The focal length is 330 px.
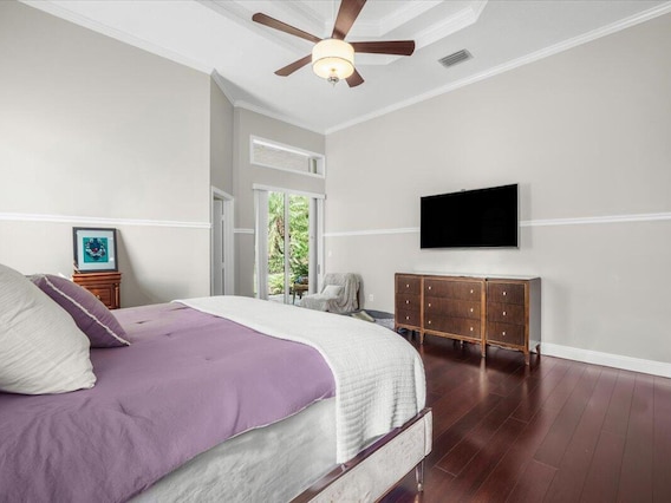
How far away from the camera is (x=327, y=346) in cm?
138

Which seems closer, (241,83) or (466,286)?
(466,286)

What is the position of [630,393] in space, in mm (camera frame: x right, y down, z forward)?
(2398, 1157, 2613)

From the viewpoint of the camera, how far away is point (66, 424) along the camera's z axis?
2.63 ft

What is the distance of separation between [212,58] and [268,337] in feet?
13.0

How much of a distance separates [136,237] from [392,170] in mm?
3652

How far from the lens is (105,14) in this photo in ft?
11.3

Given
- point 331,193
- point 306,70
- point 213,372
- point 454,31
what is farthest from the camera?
point 331,193

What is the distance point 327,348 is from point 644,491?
1733 mm

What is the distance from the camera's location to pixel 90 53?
11.8ft

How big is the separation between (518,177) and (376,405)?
3542 millimetres

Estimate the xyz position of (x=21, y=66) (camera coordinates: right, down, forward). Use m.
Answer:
(-2.93, -1.73, 3.23)

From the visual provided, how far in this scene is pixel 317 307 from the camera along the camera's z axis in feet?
17.3

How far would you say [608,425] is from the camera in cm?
214

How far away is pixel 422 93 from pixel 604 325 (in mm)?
3704

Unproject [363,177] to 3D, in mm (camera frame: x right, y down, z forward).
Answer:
(490, -1274, 5724)

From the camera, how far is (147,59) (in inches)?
154

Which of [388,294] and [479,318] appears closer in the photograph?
[479,318]

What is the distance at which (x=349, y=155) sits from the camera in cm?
597

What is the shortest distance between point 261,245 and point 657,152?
511 centimetres

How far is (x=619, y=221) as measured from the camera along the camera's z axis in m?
3.18

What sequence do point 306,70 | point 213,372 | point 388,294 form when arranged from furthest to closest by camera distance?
1. point 388,294
2. point 306,70
3. point 213,372

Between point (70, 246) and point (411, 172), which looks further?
point (411, 172)
